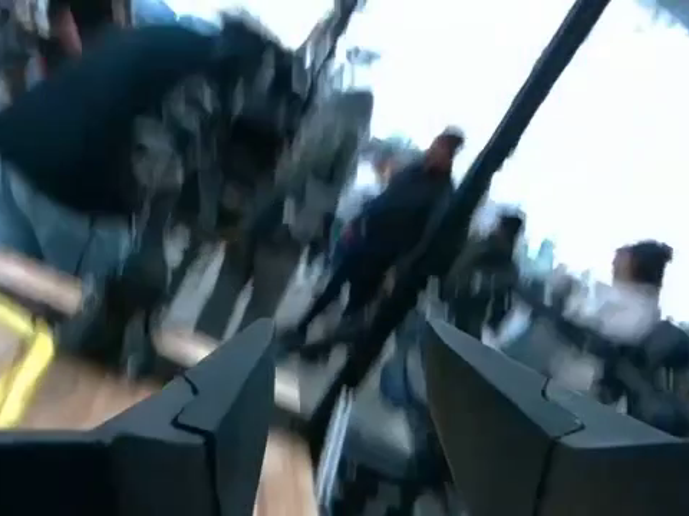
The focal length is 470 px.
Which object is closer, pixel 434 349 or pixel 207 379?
pixel 207 379

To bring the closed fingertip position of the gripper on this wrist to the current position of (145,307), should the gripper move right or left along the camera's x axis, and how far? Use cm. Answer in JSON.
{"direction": "left", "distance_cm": 29.8}

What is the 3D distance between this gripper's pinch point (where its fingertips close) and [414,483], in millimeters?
845

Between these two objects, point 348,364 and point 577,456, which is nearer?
point 577,456

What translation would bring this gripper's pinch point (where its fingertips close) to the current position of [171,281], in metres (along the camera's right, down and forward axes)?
(-0.256, 0.014, 0.553)

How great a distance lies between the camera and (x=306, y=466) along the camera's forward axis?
0.719 metres

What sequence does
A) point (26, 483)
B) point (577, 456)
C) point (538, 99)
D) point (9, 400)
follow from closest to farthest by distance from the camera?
point (26, 483), point (577, 456), point (9, 400), point (538, 99)

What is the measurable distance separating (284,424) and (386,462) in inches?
7.83

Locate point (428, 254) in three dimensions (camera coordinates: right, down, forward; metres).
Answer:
(0.122, -0.005, 0.696)

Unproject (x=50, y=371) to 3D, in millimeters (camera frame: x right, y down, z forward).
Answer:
(-390, 151, 587)

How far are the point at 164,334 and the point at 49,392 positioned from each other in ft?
0.682

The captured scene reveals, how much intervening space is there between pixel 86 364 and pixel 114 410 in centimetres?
9.1

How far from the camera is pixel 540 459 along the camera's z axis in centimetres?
6.2

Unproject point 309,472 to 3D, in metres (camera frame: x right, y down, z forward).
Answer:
(-0.055, 0.332, 0.711)

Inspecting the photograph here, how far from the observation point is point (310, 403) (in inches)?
30.89

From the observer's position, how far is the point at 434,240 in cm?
69.0

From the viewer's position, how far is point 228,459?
0.208 ft

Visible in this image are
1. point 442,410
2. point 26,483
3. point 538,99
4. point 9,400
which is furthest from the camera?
point 538,99

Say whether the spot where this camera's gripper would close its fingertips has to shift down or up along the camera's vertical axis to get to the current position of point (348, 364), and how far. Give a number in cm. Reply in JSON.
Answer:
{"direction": "down", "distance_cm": 15.2}

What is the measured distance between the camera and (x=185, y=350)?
29.40 inches

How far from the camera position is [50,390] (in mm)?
561

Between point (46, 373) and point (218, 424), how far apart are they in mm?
656

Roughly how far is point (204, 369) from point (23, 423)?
56.4 centimetres

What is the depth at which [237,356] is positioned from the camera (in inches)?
3.24

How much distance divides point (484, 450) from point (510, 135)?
0.650m

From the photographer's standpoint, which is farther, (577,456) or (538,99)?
(538,99)

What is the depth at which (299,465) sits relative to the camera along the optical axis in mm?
711
